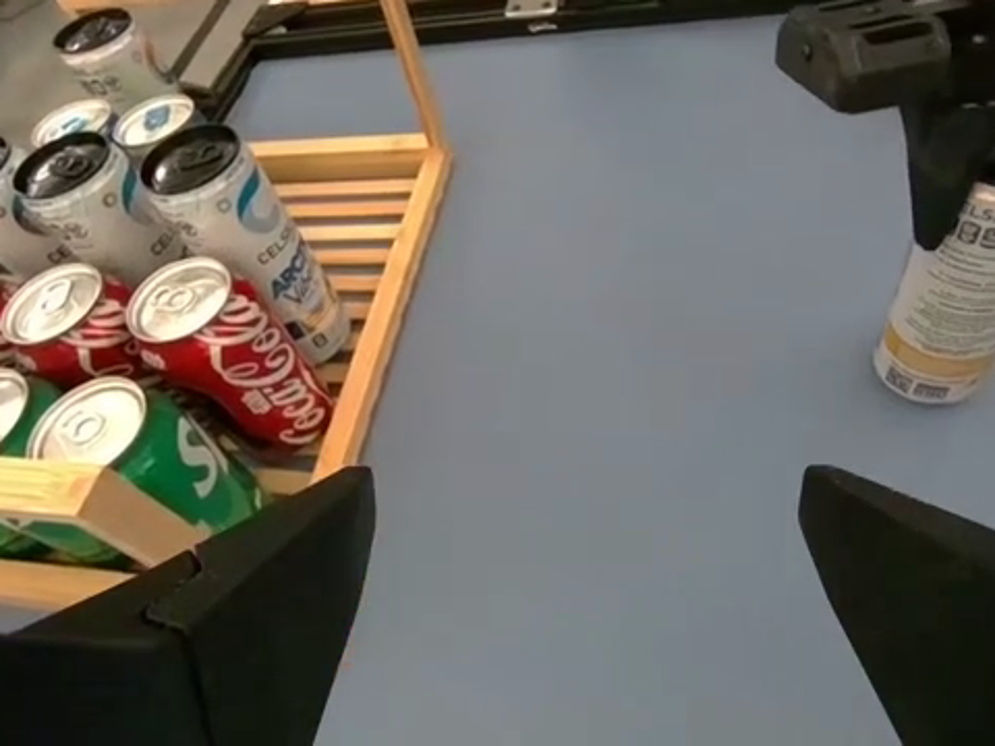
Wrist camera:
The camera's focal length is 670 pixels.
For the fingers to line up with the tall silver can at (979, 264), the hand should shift 19 centimeters to the right.
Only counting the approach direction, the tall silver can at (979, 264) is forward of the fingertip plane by 19 centimeters.
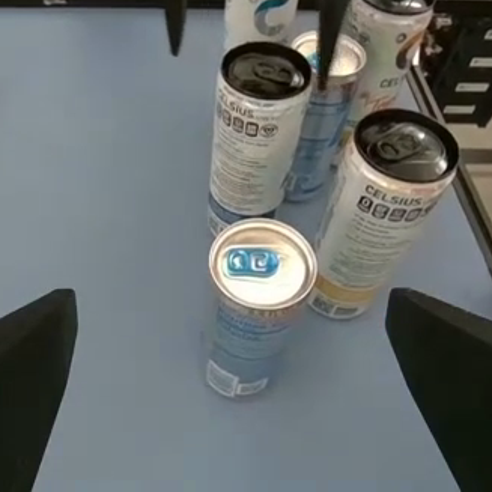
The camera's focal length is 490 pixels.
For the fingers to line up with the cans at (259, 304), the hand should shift 2 centimeters to the right.
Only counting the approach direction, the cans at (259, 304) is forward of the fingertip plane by 10 centimeters.
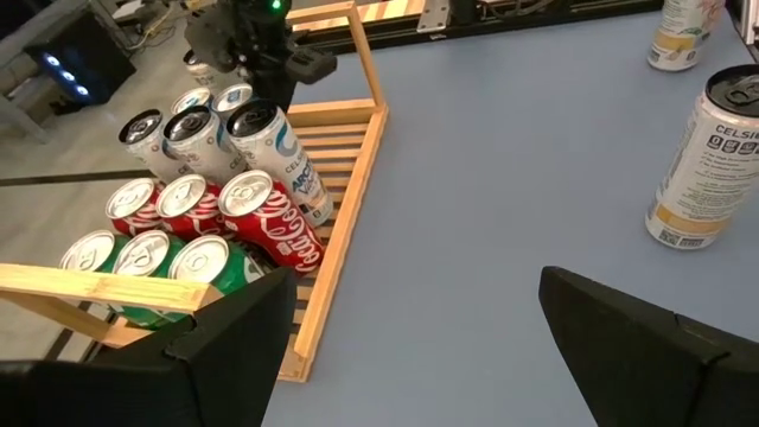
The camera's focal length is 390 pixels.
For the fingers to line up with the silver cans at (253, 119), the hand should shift 13 centimeters to the left.
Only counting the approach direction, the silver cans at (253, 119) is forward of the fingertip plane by 27 centimeters.
